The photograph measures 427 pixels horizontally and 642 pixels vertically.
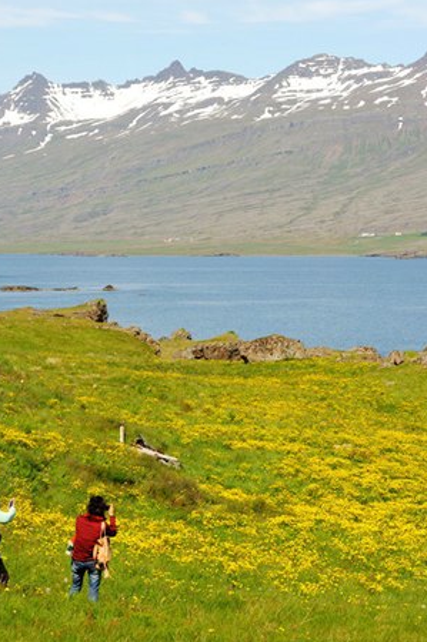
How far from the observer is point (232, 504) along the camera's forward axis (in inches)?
1290

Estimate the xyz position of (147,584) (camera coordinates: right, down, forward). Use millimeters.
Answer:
(-1503, 6005, 21715)

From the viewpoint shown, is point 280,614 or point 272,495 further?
point 272,495

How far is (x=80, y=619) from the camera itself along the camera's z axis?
56.8ft

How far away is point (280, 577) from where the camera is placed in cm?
2452

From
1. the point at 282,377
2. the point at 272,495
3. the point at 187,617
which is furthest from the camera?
the point at 282,377

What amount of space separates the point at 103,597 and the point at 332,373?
50.9 m

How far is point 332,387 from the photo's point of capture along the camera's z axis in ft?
205

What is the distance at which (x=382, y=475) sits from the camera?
127 feet

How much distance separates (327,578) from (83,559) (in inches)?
318

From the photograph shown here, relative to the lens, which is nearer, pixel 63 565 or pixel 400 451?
pixel 63 565

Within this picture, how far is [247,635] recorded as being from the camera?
17.3m

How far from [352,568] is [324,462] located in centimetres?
1309

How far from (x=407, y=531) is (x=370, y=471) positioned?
316 inches

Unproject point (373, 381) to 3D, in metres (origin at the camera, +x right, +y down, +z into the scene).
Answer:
(11.02, 4.18, 65.47)

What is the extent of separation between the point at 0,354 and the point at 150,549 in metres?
34.1

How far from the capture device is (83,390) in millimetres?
48105

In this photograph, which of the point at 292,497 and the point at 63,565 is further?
the point at 292,497

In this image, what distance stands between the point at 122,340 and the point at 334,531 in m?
48.8

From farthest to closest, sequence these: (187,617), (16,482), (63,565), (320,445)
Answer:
(320,445)
(16,482)
(63,565)
(187,617)

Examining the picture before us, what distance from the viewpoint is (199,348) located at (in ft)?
258

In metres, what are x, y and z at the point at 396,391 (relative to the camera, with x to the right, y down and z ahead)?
(12.04, 4.65, 62.64)

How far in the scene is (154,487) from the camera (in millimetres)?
32436
